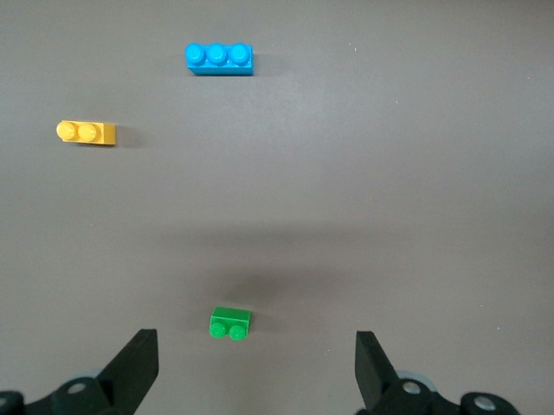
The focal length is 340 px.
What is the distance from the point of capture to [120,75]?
0.521 meters

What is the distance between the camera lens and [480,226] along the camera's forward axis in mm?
559

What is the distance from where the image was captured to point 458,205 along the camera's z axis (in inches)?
21.82

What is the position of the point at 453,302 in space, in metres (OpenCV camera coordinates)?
(0.302, 0.159, 0.581)

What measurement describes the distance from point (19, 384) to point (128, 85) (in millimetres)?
569

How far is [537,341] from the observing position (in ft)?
1.943

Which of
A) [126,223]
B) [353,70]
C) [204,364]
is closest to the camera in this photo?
[353,70]

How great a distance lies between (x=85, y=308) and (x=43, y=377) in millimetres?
159

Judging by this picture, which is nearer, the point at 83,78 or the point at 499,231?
the point at 83,78

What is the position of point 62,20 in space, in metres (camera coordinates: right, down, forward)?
(-0.331, -0.292, 0.508)

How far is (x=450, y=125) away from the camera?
1.752ft

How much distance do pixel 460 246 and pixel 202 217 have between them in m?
0.437

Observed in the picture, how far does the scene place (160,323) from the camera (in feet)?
1.924

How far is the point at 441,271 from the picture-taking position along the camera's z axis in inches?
22.50

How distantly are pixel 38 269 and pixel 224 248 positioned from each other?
324 mm

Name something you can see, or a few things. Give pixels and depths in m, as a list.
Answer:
- green brick (229, 322): 0.539 m

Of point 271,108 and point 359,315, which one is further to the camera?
point 359,315

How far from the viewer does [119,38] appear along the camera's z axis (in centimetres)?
51.3
